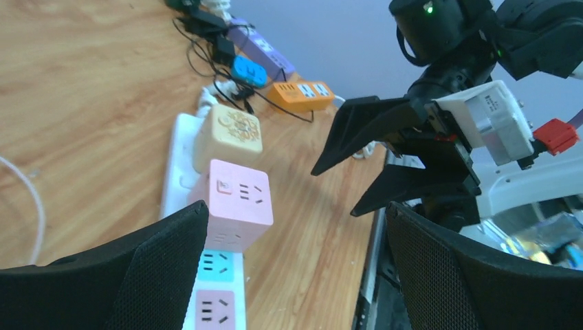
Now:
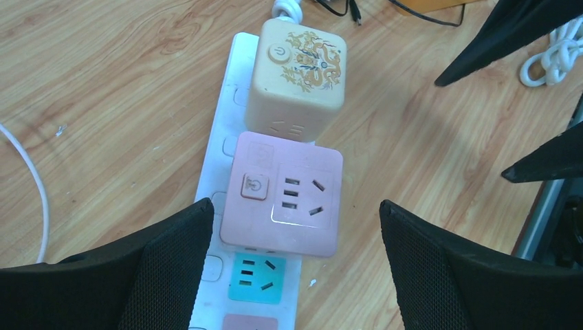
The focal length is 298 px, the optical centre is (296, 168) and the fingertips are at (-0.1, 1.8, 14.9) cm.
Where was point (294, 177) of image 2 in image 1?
[244, 183]
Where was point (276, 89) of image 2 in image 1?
[226, 139]
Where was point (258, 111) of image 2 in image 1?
[212, 153]
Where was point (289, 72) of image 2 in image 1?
[232, 131]
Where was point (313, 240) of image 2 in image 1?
[261, 215]
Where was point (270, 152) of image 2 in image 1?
[230, 170]
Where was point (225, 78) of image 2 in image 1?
[175, 140]
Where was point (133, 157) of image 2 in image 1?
[100, 194]
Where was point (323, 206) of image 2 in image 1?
[262, 199]
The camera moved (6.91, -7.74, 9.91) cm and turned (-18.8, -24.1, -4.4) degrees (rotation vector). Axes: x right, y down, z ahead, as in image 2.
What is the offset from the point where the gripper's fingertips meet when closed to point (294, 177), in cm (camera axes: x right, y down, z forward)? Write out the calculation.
Match in image 1: (244, 183)
Lens distortion: small
Corrected for the turn = (244, 183) rotated by (18.8, 24.1, 4.4) degrees = (376, 82)
Shift in y = 82 − 177 = -95 px
Pixels from centre = 82 − 168 = -86 px
Depth = (focal length × move down − pixels from centre × move ahead) / shift = (298 × (-7.74) − (-86) × 9.91) / (-95) = (-2306.52 − (-852.26)) / (-95) = -1454.26 / (-95) = 15.3 cm
Right of the camera = (x − centre x) × depth / focal length = (294 − 296) × 15.3 / 298 = -0.1 cm
Down from the camera = (y − centre y) × depth / focal length = (177 − 168) × 15.3 / 298 = 0.5 cm
From the fingertips = (right, down, depth) − fingertips = (-0.1, 0.5, 15.3) − (-0.1, 1.8, 14.9) = (0.0, -1.3, 0.4) cm
If I closed now, would that point be between the fingertips? maybe
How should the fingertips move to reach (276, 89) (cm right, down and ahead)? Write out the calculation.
Match in image 1: (226, 139)
Lens distortion: small
Corrected for the turn = (226, 139) rotated by (18.8, 24.1, 4.4) degrees = (361, 31)
Shift in x = 361 − 276 = 85 px
Pixels from centre = 361 − 296 = 65 px
Depth = (focal length × move right − pixels from centre × move ahead) / shift = (298 × 6.91 − 65 × 9.91) / 85 = (2059.18 − 644.15) / 85 = 1415.03 / 85 = 16.6 cm
Right of the camera = (x − centre x) × depth / focal length = (276 − 296) × 16.6 / 298 = -1.1 cm
Down from the camera = (y − centre y) × depth / focal length = (89 − 168) × 16.6 / 298 = -4.4 cm
From the fingertips = (right, down, depth) − fingertips = (-1.1, -4.4, 16.6) − (-0.1, 1.8, 14.9) = (-1.0, -6.2, 1.7) cm
If I closed now, would that point be between the fingertips? no
